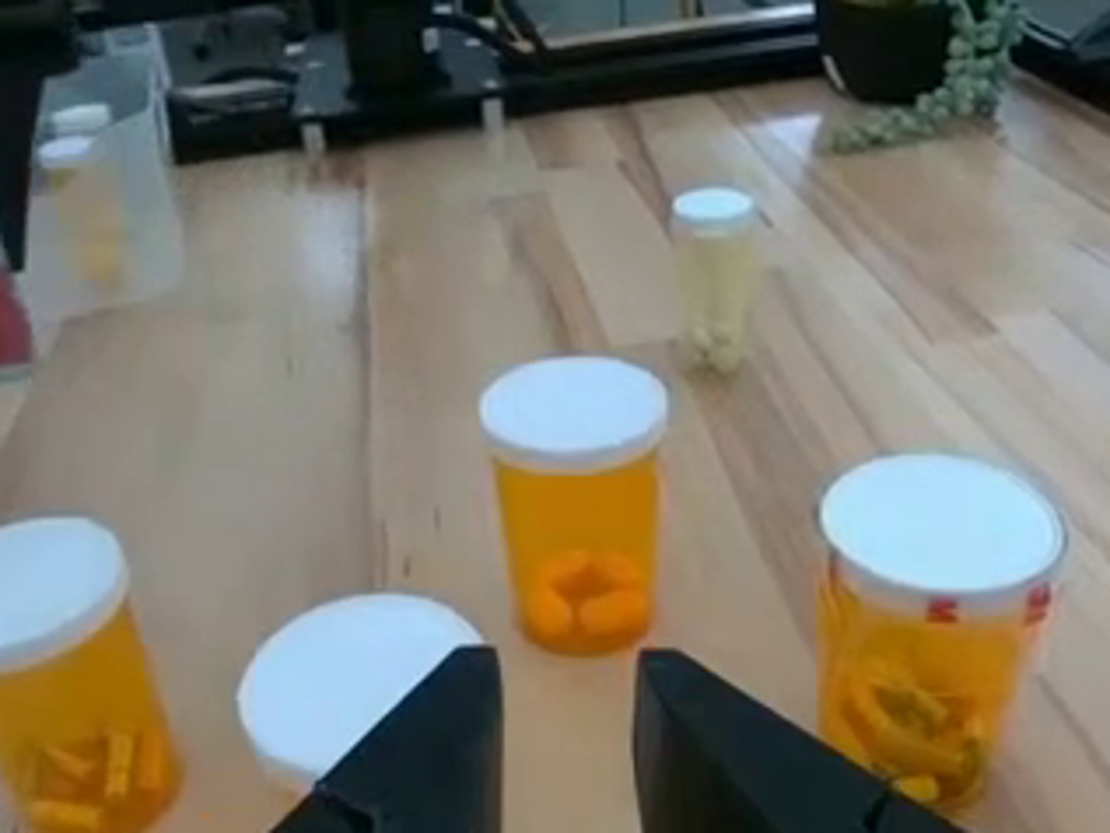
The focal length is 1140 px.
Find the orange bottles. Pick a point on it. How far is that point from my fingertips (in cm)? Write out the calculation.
Where the fingertips would meet: pixel (576, 690), depth ≈ 10.9 cm
Orange bottles: pixel (579, 509), depth ≈ 27.1 cm
Ahead = object depth - fingertip depth = 27.1 - 10.9 = 16.2 cm
Right of the fingertips ≈ 1.6 cm
Down from the fingertips ≈ -1.6 cm
Total distance = sqrt(ahead^2 + right^2 + down^2) = sqrt(16.2^2 + 1.6^2 + (-1.6)^2) = 16.4 cm
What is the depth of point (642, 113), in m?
0.688
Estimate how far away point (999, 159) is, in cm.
57.0
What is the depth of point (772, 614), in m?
0.304
